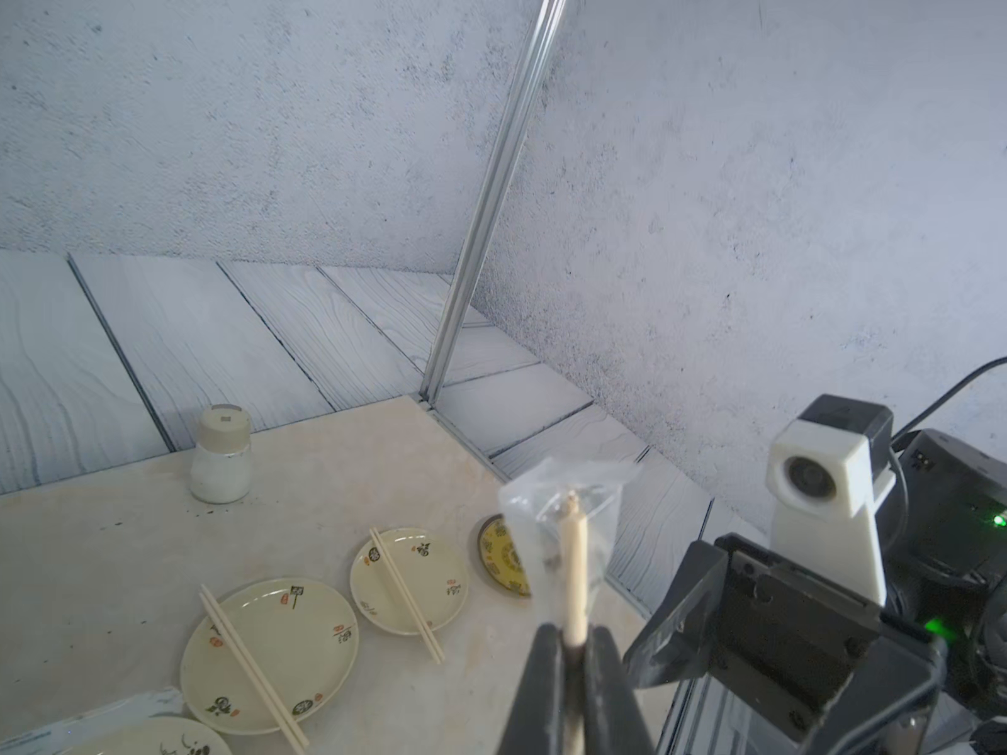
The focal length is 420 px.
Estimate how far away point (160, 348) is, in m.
0.499
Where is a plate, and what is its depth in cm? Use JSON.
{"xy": [291, 617], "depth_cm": 46.5}
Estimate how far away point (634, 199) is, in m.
0.654
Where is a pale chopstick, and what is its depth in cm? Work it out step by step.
Pixel: (401, 586)
Edges: (371, 528), (442, 661)
Apparent span = sqrt((442 - 371)^2 + (661 - 528)^2) = 151 px
Actual span ≈ 18.8 cm
Distance from the camera = focal length * actual span / apparent span = 420 * 18.8 / 151 = 52.3 cm
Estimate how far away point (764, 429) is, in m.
0.628
